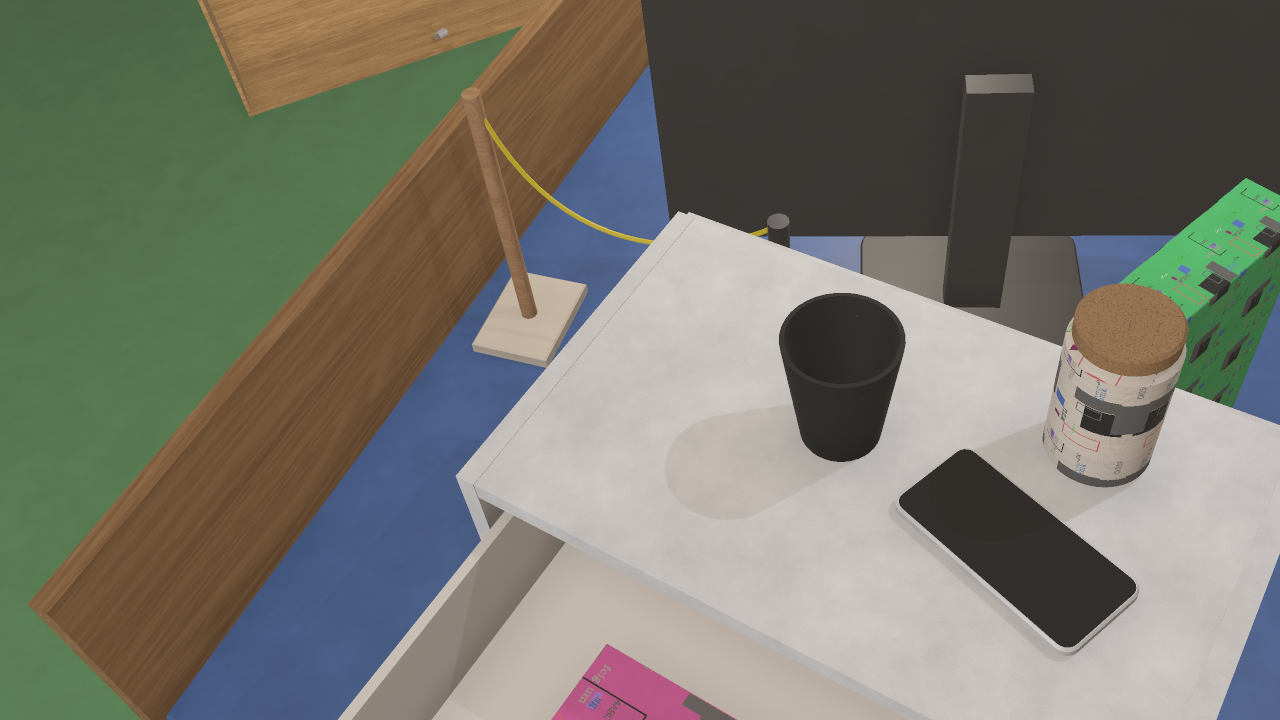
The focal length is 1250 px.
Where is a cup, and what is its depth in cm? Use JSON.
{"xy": [841, 355], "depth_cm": 83.5}
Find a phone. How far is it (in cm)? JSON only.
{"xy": [1017, 551], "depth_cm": 76.6}
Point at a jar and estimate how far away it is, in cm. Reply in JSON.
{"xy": [1114, 384], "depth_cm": 71.6}
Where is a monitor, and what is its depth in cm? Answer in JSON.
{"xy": [966, 130], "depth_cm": 109.0}
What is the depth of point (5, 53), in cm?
289.2
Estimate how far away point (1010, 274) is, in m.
1.284
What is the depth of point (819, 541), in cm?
79.5
